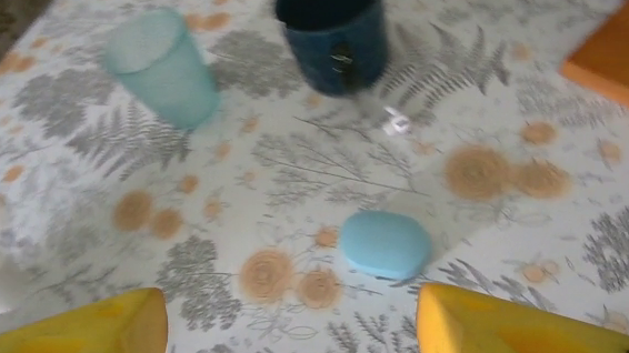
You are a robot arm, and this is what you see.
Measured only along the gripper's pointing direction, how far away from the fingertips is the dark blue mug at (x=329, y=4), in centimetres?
33.1
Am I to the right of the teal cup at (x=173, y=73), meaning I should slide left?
Yes
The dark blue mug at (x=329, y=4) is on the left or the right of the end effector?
right
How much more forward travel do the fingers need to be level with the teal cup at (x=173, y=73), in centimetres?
27.8
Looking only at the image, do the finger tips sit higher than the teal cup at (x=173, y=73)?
No
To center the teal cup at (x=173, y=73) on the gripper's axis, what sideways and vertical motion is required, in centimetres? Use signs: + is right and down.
(-9.1, 2.7)
